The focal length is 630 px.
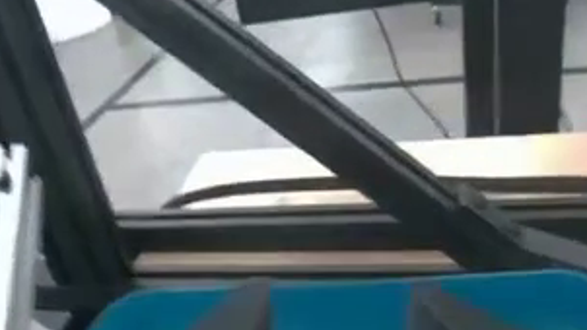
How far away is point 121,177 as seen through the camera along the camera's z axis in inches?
89.05

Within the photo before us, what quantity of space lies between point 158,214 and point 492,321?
1.019 ft

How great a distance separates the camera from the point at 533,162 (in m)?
0.398

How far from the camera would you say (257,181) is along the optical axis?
0.398 meters

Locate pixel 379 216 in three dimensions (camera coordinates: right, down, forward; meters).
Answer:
(0.046, 0.028, 0.338)

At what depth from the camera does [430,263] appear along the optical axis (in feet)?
1.034

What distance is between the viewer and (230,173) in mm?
438

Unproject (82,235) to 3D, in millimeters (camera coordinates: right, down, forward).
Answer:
(-107, 36, 315)

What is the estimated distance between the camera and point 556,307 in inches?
8.50

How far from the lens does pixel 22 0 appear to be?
10.58 inches

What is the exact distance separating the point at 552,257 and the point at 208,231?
0.182 m

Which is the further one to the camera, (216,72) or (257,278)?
(257,278)

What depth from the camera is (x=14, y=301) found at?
11.16 inches

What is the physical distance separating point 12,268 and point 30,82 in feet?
0.280

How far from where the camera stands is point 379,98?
2475mm

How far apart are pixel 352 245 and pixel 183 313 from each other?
0.398 ft

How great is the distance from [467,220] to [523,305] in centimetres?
5.1

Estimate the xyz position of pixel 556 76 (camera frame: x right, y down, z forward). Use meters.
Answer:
(0.305, -0.102, 0.740)

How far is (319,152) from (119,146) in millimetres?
2348
